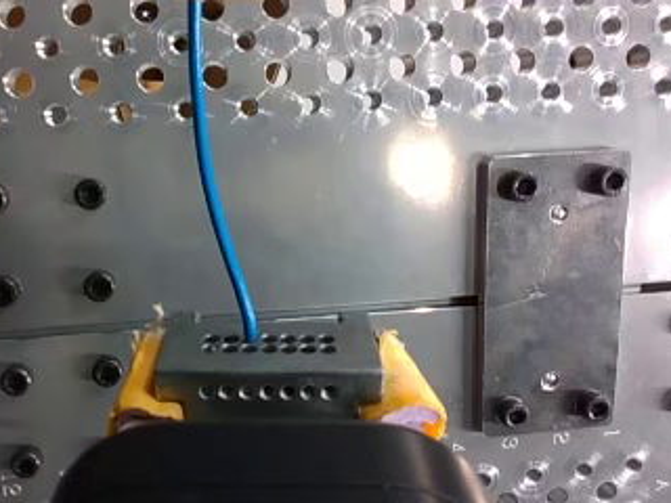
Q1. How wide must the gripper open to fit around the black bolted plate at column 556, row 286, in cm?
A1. approximately 5 cm

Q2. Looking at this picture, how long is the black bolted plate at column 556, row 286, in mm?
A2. approximately 99 mm

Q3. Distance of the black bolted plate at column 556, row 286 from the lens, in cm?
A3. approximately 22 cm

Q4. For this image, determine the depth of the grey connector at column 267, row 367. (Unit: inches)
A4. approximately 4 in

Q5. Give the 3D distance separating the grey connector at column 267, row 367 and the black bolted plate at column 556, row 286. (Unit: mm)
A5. approximately 148 mm

